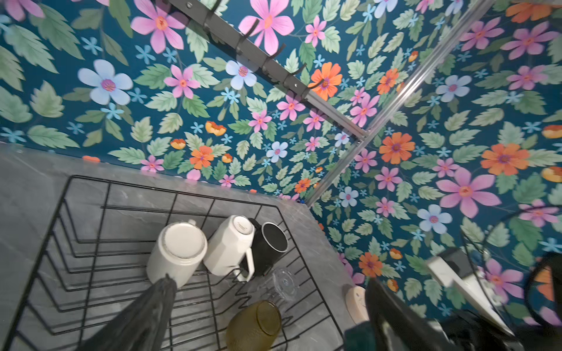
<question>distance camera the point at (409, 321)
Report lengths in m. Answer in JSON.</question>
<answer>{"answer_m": 0.065}</answer>
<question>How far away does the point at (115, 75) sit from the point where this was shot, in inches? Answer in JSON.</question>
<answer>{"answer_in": 16.4}</answer>
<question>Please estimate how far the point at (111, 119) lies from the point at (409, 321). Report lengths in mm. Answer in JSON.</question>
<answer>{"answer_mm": 602}</answer>
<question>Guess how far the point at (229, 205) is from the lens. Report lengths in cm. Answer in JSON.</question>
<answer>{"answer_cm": 64.7}</answer>
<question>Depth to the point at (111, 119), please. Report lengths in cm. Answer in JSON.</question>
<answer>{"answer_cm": 46.1}</answer>
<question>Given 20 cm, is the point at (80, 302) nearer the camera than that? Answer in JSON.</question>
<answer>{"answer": false}</answer>
